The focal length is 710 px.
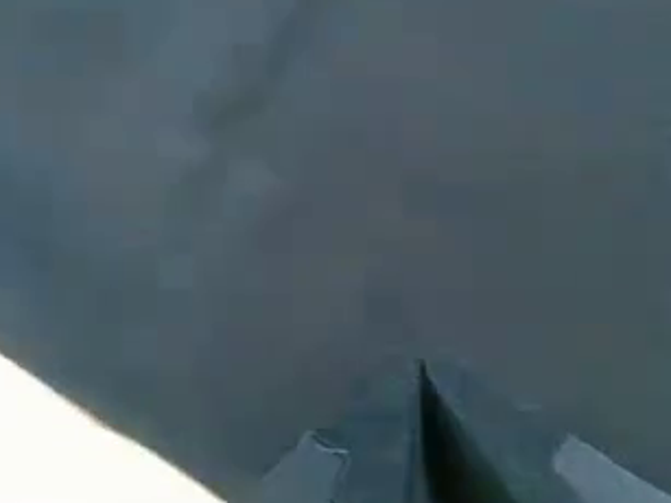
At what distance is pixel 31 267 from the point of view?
0.14 meters

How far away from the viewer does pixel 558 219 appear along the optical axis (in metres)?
0.12

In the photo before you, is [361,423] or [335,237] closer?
[361,423]

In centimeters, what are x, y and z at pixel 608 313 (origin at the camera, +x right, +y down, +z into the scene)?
(4.6, 1.1, 12.0)

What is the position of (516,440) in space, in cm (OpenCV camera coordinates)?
(1.9, 2.0, 7.5)

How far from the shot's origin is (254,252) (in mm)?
129

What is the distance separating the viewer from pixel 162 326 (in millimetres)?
130

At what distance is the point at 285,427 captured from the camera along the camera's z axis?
0.13m

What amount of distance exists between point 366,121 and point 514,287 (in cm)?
3.9

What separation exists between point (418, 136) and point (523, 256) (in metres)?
0.03

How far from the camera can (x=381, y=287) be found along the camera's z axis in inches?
4.92

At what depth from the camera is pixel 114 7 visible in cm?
13.5

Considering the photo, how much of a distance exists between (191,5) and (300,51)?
0.02 meters

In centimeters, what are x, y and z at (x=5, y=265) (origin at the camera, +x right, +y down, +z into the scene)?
(-6.3, 0.3, 13.6)

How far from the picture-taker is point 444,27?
127 mm

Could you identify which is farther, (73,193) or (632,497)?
(73,193)

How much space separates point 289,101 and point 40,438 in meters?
0.08

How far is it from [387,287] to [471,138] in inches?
1.18

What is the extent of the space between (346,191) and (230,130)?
0.080ft

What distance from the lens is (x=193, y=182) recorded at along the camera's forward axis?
0.429 feet
